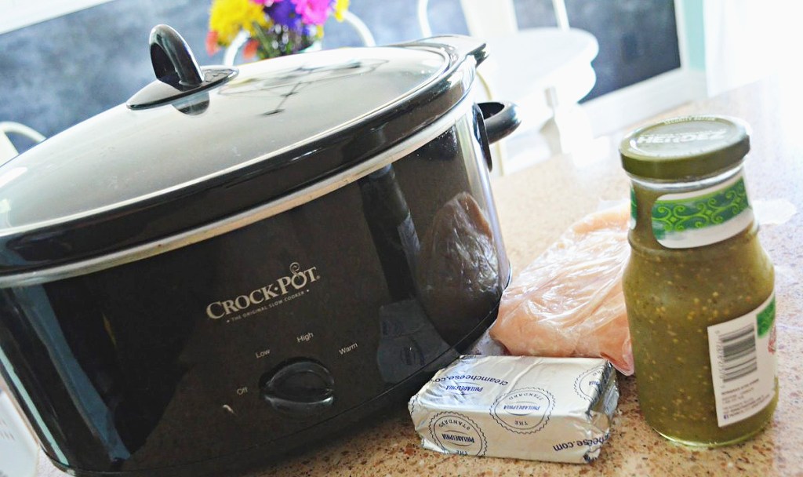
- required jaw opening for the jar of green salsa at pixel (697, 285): 7.5 centimetres.
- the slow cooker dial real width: 4.3 centimetres.
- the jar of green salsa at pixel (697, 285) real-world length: 16.5 centimetres.
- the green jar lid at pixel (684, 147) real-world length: 6.3 centimetres.
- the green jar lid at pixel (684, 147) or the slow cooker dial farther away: The slow cooker dial.
